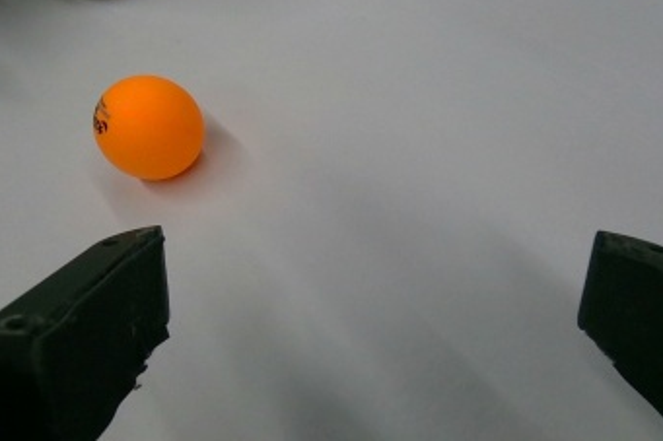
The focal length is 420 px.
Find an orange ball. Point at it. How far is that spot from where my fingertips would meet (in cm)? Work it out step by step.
Where the fingertips would meet: pixel (363, 232), depth ~ 11.2 cm
Orange ball: pixel (148, 121), depth ~ 15.0 cm
Ahead = object depth - fingertip depth = 15.0 - 11.2 = 3.8 cm
Right of the fingertips ~ -7.3 cm
Down from the fingertips ~ -3.7 cm
Total distance = sqrt(ahead**2 + right**2 + down**2) = sqrt(3.8**2 + (-7.3)**2 + (-3.7)**2) = 9.0 cm
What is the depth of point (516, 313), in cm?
13.2
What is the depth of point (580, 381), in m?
0.119
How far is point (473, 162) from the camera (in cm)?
16.9
